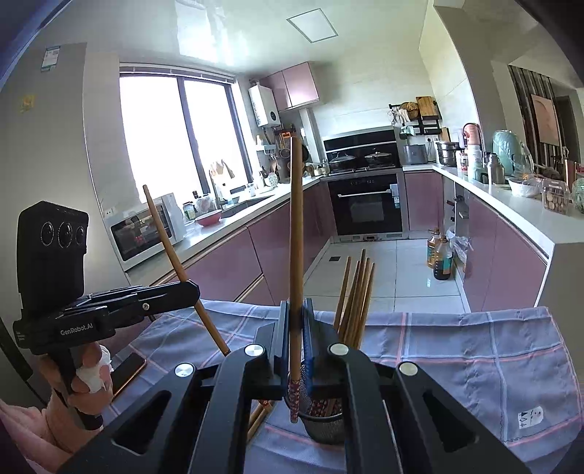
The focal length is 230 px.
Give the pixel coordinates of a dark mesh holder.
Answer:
[325,419]

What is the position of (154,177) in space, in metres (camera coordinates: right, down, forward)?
(-1.007, -0.547, 1.333)

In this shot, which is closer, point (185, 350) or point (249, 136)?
point (185, 350)

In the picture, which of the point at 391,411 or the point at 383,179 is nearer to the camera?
the point at 391,411

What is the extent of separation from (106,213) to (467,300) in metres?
2.201

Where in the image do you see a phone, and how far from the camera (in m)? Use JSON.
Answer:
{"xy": [128, 372], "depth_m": 0.345}

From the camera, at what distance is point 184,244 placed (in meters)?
0.938

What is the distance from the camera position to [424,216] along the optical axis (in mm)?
2036

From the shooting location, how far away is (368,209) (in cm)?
227.8

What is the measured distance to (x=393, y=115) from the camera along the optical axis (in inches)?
82.38

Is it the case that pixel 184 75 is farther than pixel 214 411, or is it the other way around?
pixel 184 75

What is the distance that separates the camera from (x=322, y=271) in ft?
6.786

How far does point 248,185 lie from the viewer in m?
2.263

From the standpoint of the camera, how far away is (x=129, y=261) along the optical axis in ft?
2.586

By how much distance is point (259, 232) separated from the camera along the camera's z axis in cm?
135.9

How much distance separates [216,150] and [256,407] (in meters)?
2.186

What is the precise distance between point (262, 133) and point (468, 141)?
2.107 metres

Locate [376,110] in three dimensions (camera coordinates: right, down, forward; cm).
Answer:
(101.2, -172.6, 218.4)

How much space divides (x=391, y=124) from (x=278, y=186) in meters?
1.580
